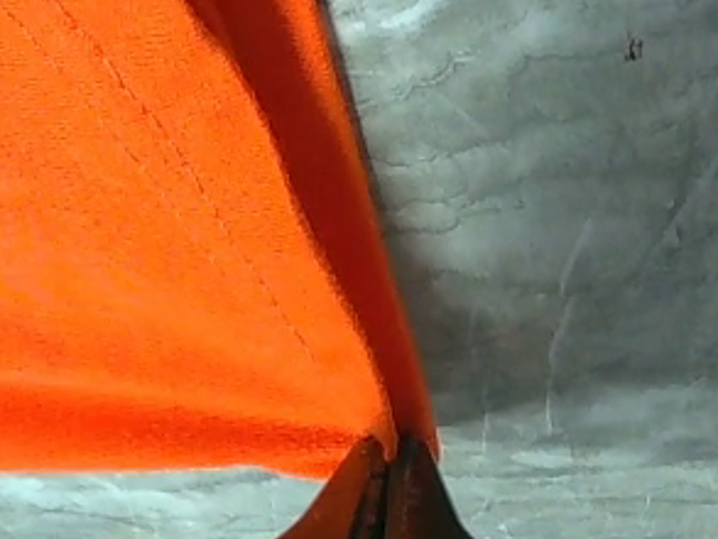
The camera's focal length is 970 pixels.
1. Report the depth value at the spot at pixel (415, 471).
0.125 m
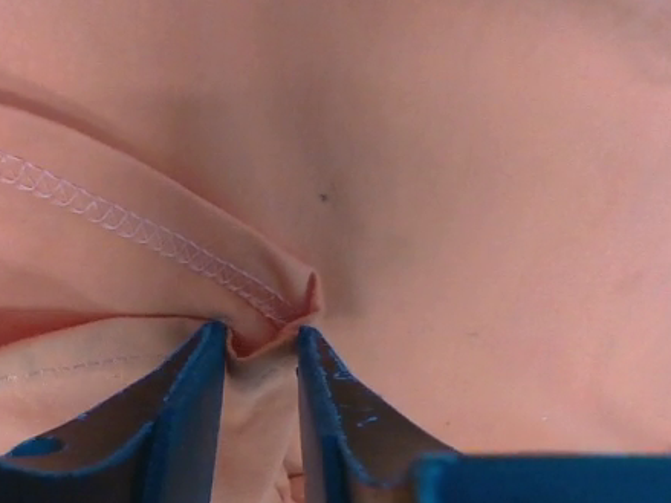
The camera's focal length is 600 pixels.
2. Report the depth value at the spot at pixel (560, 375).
0.208 m
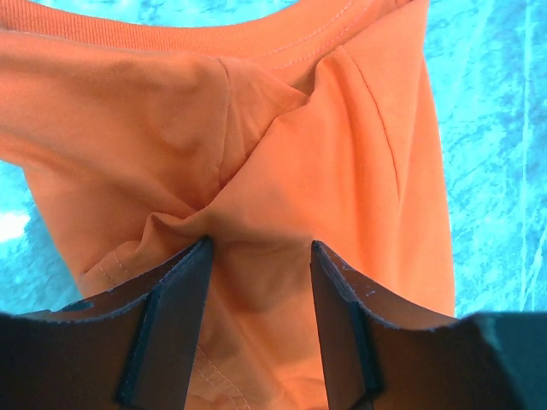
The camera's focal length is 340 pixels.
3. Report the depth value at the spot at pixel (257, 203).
0.144 m
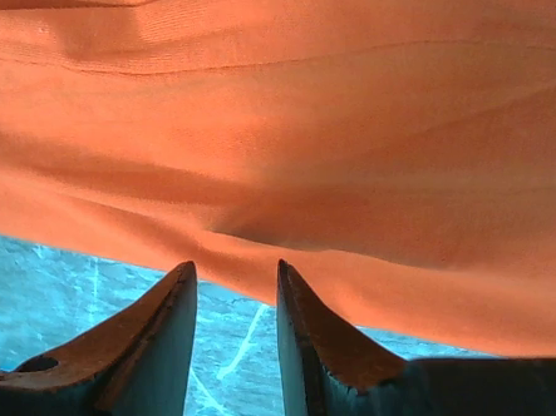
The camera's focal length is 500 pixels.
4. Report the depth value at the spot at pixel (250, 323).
0.221 m
